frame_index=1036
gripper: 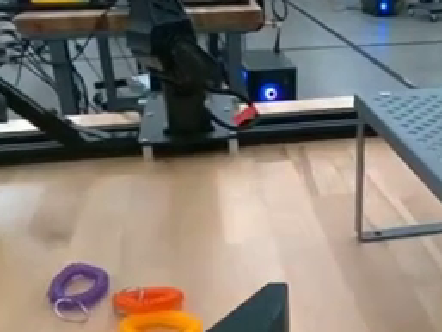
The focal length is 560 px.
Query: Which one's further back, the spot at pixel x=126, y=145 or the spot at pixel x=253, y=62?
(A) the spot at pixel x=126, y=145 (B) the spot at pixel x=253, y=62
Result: B
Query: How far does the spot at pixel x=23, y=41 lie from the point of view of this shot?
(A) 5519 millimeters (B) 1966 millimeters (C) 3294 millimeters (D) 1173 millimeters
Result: B
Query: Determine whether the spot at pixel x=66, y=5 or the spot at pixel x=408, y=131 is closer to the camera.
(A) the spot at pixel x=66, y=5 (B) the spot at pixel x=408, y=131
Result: B
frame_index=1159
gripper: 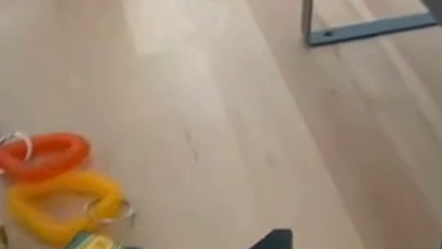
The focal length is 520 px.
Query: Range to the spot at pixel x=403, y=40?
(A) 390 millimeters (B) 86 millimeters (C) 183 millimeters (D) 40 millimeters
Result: A
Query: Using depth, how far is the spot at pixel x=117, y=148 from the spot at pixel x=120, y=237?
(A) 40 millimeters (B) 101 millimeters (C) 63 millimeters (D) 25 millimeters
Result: C
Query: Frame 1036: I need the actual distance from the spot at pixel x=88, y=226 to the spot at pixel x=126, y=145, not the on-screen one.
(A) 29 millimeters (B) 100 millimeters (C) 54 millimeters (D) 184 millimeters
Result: D
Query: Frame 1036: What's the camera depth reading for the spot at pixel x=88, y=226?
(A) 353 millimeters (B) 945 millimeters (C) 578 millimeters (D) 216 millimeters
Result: C
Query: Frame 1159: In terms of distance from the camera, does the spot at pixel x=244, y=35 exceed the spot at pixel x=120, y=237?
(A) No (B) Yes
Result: B
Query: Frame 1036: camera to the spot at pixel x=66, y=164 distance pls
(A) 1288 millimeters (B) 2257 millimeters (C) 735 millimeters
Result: C
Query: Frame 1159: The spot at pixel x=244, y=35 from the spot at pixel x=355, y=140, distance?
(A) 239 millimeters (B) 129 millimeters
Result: B
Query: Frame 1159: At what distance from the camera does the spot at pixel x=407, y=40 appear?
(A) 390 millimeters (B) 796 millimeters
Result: A
